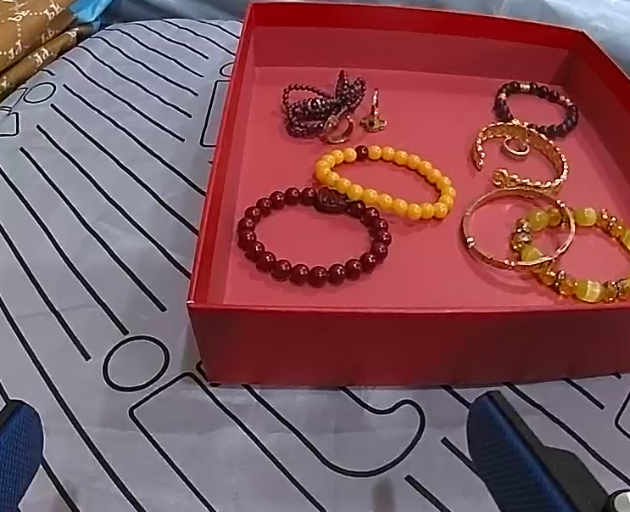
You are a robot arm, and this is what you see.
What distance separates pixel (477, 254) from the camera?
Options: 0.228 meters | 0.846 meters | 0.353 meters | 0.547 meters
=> 0.228 meters
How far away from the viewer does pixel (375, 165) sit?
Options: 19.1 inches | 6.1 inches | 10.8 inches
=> 10.8 inches
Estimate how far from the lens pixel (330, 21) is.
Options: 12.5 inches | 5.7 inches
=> 12.5 inches
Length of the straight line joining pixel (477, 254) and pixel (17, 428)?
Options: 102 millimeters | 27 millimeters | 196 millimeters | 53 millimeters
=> 196 millimeters
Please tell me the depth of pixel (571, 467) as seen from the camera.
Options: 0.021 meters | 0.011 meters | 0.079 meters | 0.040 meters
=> 0.079 meters
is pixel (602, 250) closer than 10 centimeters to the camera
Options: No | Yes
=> No
